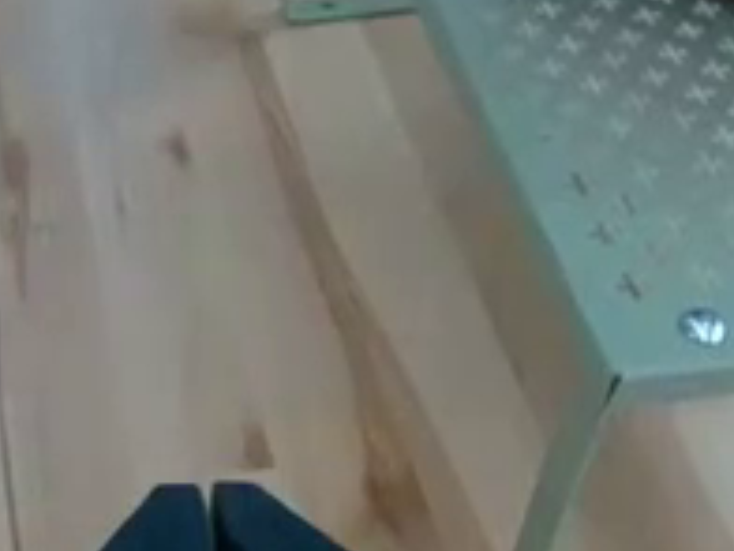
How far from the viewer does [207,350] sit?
0.425 m

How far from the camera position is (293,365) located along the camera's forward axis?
42.4cm

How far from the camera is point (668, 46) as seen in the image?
33.8cm

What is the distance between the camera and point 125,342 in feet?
1.388

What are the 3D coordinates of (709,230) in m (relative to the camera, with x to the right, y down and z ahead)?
(0.074, -0.010, 0.296)

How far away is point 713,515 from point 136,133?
0.840ft

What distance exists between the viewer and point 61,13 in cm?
54.0

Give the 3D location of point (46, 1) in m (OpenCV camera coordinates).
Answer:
(-0.146, -0.125, 0.546)

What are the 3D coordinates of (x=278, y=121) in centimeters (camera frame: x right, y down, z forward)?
(-3.8, -6.2, 50.6)

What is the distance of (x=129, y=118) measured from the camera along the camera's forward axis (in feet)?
1.638

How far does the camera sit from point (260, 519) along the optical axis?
0.313ft

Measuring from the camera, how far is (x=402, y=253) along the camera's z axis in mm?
465

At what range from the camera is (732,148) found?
315 mm

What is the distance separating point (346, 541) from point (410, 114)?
7.93 inches
